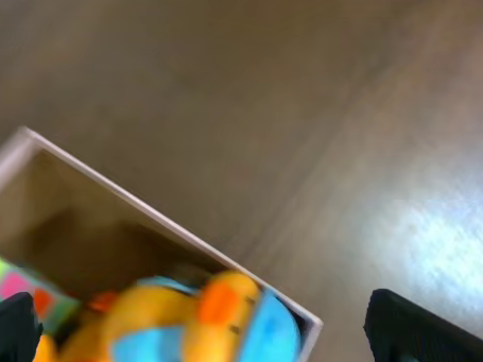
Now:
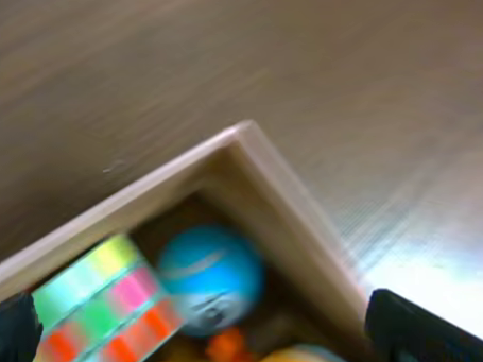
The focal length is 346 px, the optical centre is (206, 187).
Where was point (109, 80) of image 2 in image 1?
[29, 124]
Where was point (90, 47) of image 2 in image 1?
[9, 101]
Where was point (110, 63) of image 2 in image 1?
[28, 110]
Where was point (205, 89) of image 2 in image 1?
[113, 109]
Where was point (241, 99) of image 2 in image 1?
[146, 108]
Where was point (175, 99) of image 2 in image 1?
[88, 124]
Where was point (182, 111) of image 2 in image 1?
[95, 134]
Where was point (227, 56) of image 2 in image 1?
[128, 75]
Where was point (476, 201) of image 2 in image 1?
[384, 138]
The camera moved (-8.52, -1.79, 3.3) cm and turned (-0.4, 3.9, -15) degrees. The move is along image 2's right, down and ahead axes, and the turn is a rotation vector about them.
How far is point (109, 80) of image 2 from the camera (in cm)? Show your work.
In image 1: (29, 124)
Lens distortion: small
Without the rotation = (29, 124) rotated by (0.4, -3.9, 15) degrees = (22, 71)
Disparity in x = 22 − 109 = -87 px
Pixels from centre = 22 − 206 = -184 px
Depth = (focal length × move right − pixels from centre × move ahead) ÷ disparity = (346 × (-8.52) − (-184) × 3.3) ÷ (-87) = (-2947.92 − (-607.2)) ÷ (-87) = -2340.72 ÷ (-87) = 26.9 cm
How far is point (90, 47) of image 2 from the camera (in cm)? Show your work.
In image 1: (9, 101)
Lens distortion: small
Without the rotation = (9, 101) rotated by (0.4, -3.9, 15) degrees = (7, 42)
Disparity in x = 7 − 90 = -83 px
Pixels from centre = 7 − 206 = -199 px
Depth = (focal length × move right − pixels from centre × move ahead) ÷ disparity = (346 × (-8.52) − (-199) × 3.3) ÷ (-83) = (-2947.92 − (-656.7)) ÷ (-83) = -2291.22 ÷ (-83) = 27.6 cm
